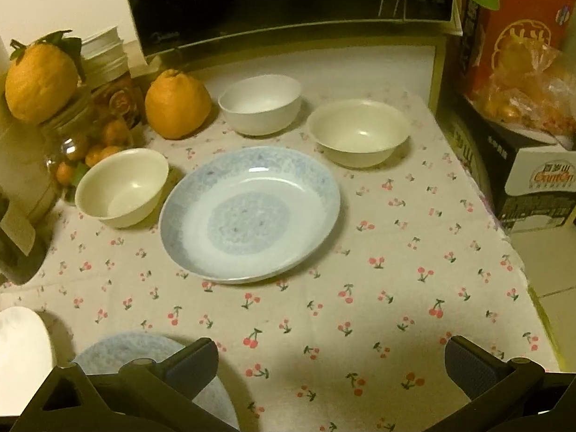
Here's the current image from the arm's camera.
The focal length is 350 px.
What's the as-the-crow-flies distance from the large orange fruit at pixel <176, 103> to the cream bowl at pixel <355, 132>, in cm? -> 23.7
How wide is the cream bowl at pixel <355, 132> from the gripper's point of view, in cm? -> 11.0
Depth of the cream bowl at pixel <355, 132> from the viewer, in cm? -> 41.2
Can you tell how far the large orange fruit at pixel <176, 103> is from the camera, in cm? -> 39.3
